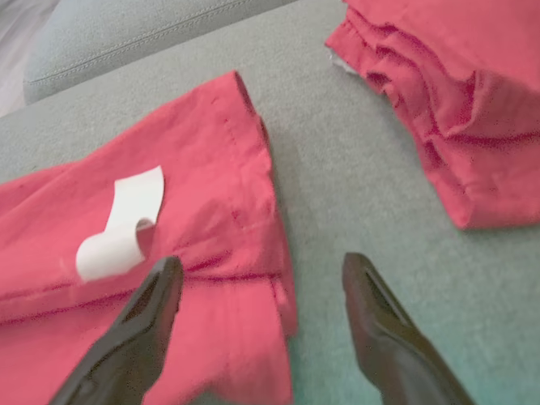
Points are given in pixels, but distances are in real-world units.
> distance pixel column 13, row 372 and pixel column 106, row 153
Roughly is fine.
10 cm
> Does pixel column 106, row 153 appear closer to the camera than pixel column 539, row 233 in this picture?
no
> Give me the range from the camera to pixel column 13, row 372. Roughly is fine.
14 cm
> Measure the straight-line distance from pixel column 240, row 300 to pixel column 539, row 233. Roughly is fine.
10 cm
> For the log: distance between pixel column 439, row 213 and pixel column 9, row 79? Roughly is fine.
191 cm
